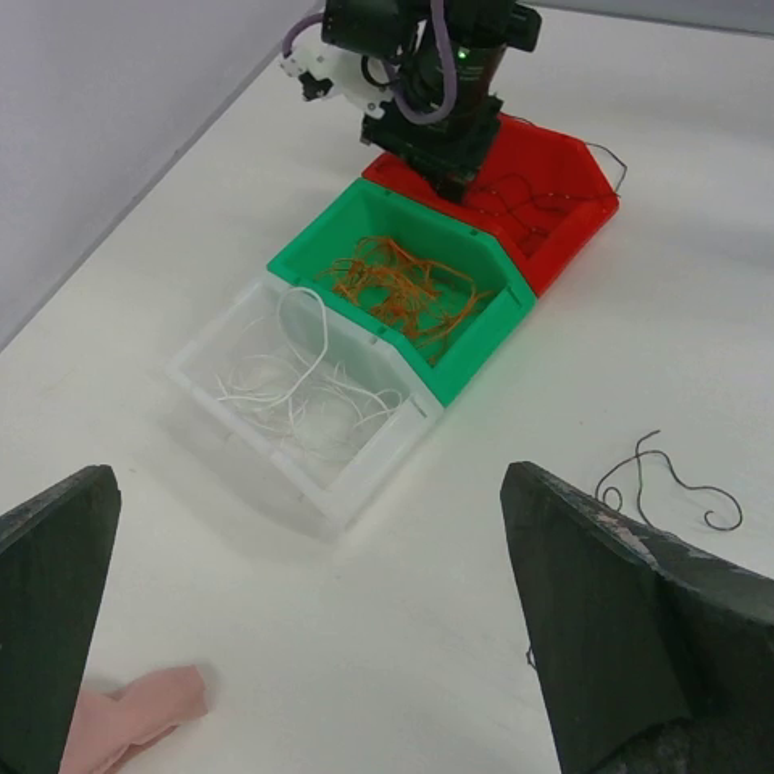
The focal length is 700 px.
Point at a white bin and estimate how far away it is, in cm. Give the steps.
Position in the image: (332, 442)
Opposite edges: (207, 327), (386, 480)
Span in pixels = √((386 - 207)² + (480 - 327)²) = 235 px
True span ≈ 18.4 cm
Depth = focal length × true span / span in pixels = 700 × 18.4 / 235 = 54.8 cm
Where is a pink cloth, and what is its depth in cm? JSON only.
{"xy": [128, 718], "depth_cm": 43.6}
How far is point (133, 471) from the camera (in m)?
0.594
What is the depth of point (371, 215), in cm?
60.7
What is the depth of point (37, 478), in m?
0.616
